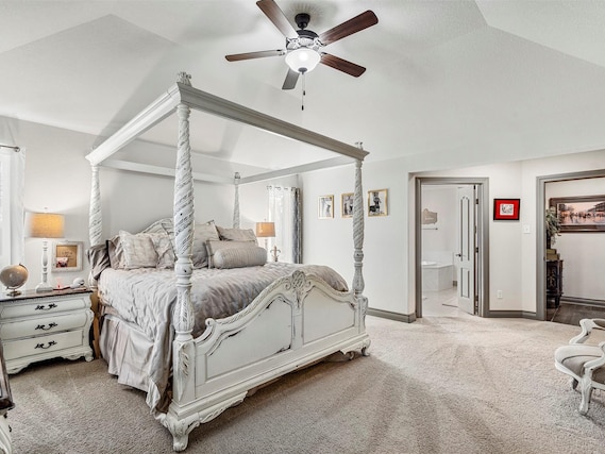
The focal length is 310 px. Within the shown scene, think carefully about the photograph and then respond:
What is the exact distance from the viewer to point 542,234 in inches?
177

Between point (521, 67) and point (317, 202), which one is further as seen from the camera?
point (317, 202)

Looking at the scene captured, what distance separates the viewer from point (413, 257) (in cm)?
445

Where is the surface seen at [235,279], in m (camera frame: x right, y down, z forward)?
(-0.52, 0.40, 2.40)

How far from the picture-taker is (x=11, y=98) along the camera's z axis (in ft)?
9.22

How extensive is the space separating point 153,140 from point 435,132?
11.9 ft

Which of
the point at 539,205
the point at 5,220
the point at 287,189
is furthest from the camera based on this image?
the point at 287,189

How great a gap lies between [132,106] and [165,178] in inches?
39.4

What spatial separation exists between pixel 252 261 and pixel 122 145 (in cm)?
168

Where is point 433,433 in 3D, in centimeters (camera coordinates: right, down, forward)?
(80, 127, 195)

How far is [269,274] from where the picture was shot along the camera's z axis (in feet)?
8.92

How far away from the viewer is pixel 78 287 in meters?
2.98

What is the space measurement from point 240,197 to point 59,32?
299 centimetres

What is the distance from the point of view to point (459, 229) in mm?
5225

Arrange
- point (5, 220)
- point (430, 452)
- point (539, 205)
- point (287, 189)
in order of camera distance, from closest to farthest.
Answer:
point (430, 452), point (5, 220), point (539, 205), point (287, 189)

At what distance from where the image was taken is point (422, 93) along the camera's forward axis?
3557mm

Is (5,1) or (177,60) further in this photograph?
(177,60)

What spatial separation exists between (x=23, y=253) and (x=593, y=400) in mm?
5122

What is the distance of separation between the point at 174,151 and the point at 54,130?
1360 mm

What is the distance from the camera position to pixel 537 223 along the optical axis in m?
4.53

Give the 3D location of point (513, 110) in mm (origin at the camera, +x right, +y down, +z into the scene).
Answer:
(2203, -1228, 3375)

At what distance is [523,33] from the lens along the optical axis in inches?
95.8
